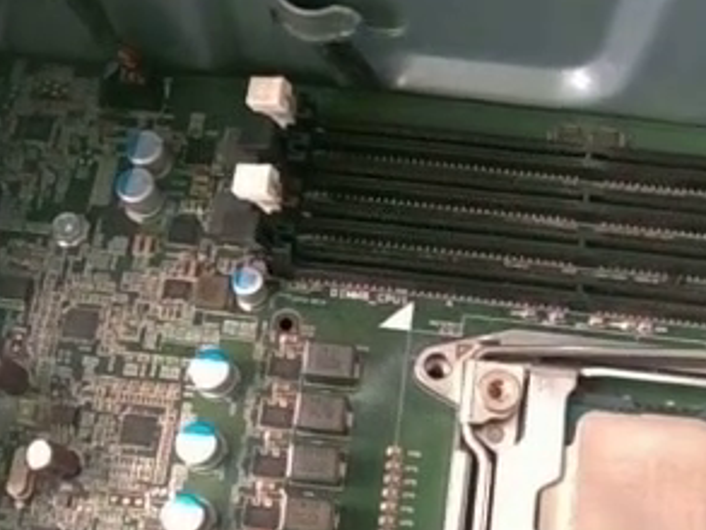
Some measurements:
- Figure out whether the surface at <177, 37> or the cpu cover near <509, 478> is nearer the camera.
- the cpu cover near <509, 478>
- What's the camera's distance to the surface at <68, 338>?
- about 20.1 centimeters
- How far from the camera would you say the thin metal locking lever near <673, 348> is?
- about 19.3 centimeters
